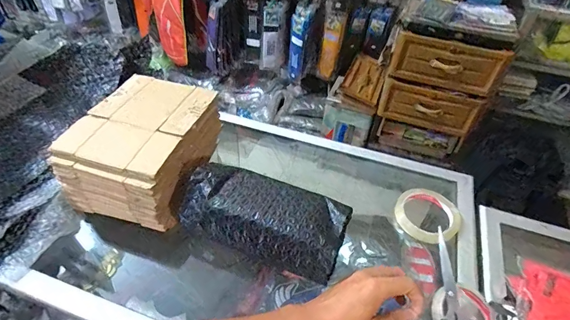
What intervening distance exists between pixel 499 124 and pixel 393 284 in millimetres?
1552

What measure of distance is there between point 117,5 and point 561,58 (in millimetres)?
2338

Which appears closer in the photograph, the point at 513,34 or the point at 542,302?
the point at 542,302

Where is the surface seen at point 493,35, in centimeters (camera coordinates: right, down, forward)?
(76.1, -45.5, 127.1)

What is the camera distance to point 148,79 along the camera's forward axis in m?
0.603

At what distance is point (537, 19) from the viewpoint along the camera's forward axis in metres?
1.347

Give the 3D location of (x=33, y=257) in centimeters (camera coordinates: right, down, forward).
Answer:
(-34.6, 13.4, 47.9)

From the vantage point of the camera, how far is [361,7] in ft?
5.690

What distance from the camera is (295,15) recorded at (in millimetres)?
1747

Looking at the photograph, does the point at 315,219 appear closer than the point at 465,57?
Yes

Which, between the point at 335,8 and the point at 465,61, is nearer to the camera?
the point at 465,61

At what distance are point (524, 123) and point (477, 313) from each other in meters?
1.477

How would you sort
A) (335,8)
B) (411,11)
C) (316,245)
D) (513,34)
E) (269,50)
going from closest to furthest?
(316,245)
(513,34)
(411,11)
(335,8)
(269,50)

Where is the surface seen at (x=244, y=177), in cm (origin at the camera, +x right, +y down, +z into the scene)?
(-5.8, 2.4, 49.4)

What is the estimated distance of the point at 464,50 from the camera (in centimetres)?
133.6

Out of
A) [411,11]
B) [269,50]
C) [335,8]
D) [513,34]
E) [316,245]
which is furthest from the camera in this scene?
[269,50]

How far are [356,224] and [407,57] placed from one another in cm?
101.5

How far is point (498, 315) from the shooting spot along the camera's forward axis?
449 millimetres

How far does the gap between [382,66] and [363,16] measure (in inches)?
10.73

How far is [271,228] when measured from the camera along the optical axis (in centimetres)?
44.1

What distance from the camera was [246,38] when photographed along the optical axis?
198.3 centimetres

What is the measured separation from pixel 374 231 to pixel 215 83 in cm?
177.2

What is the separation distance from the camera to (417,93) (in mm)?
1526
